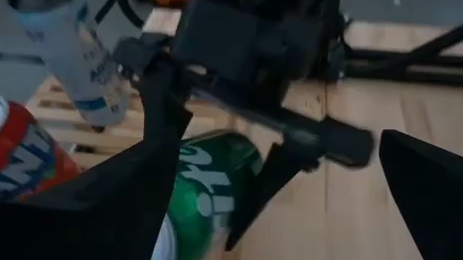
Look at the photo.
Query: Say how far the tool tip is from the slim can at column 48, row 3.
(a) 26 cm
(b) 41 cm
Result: a
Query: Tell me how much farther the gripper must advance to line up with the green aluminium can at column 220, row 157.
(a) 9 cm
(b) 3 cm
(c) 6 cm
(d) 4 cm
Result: c
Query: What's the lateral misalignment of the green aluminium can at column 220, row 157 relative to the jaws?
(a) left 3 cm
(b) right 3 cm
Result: a
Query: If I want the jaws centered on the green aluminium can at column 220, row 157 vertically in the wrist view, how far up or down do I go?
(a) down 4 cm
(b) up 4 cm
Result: a
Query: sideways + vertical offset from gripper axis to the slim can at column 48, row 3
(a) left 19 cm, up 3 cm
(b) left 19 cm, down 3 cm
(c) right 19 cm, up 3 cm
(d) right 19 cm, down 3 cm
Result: a
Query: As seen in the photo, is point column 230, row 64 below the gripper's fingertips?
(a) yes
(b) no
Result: b
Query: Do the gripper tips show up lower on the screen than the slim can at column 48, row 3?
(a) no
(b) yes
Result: b
